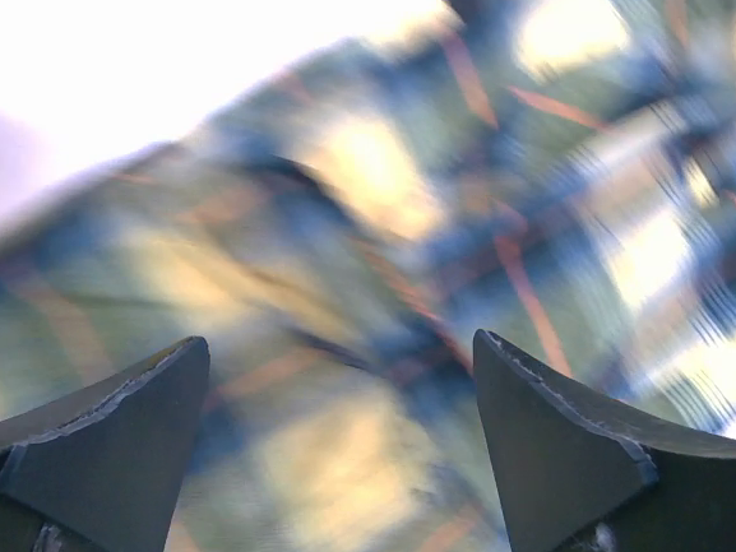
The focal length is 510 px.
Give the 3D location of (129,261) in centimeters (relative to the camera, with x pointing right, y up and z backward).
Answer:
(-9.0, 0.5, -18.7)

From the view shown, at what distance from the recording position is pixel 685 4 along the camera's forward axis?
0.253m

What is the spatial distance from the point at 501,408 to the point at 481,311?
101mm

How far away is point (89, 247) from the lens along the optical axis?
0.185 meters

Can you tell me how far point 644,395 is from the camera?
0.866ft

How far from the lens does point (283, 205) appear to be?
0.205 meters

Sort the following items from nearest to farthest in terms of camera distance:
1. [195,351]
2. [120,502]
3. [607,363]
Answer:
1. [120,502]
2. [195,351]
3. [607,363]

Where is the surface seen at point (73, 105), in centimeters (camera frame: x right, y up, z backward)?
(-11.9, 6.9, -20.0)

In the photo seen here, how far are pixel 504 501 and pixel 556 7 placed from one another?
8.74 inches

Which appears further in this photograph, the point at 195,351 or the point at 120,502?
the point at 195,351

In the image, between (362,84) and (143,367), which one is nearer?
(143,367)

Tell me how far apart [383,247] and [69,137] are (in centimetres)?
13.5

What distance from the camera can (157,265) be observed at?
189 millimetres

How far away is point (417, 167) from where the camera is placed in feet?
0.732

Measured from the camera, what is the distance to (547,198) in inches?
8.71

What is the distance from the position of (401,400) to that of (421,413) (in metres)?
0.011

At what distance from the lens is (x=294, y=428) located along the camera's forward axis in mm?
199

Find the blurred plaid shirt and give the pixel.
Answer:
(368,189)
